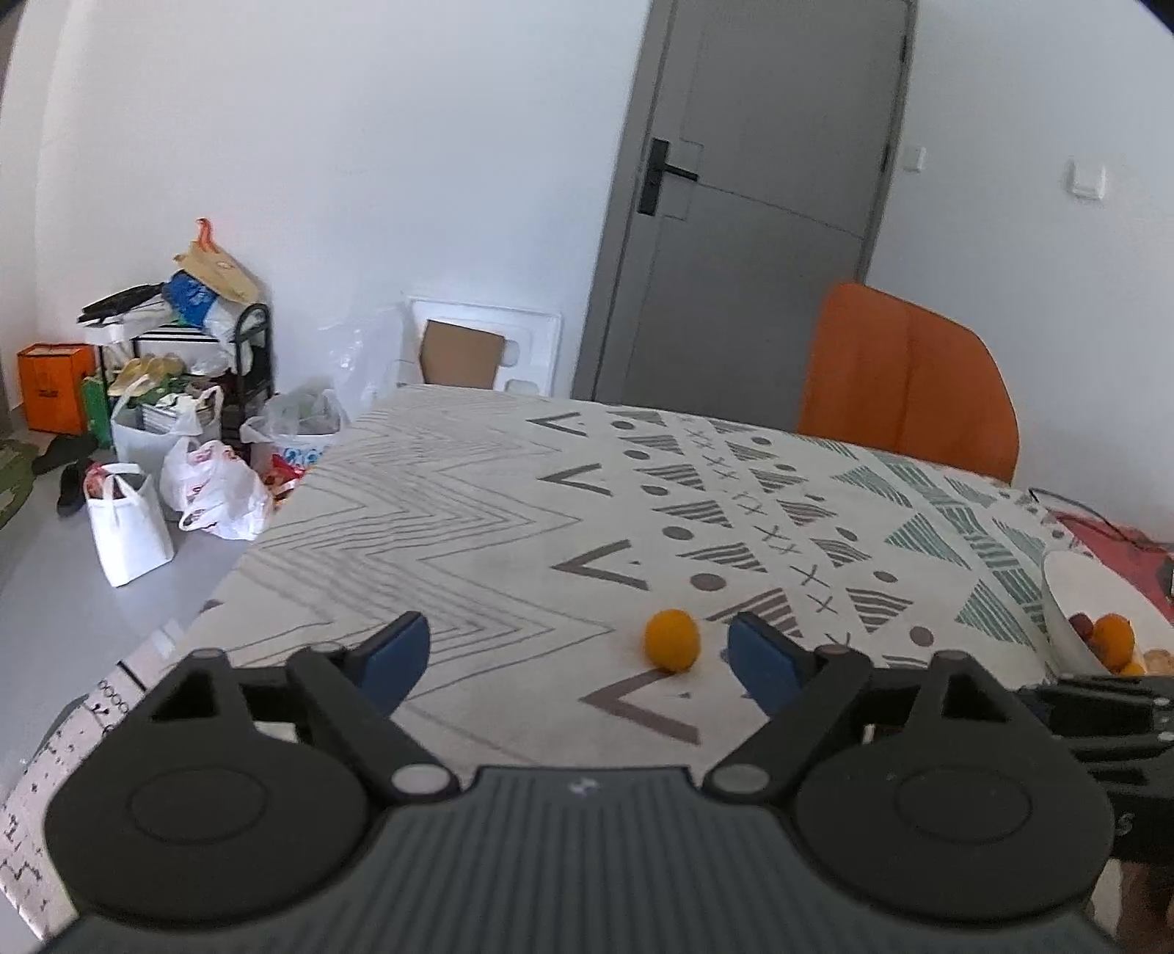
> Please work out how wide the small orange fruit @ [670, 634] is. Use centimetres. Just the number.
2.3
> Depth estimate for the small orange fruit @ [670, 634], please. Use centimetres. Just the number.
21.0
